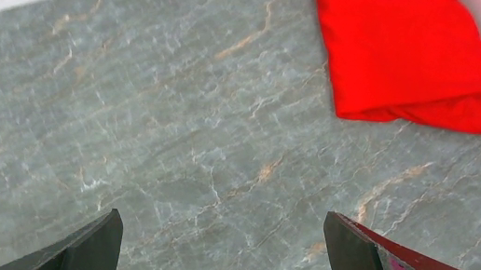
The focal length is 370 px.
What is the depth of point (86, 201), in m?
0.42
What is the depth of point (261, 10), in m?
0.48
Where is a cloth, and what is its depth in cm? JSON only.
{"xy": [409, 58], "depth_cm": 41.7}
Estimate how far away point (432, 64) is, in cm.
41.5
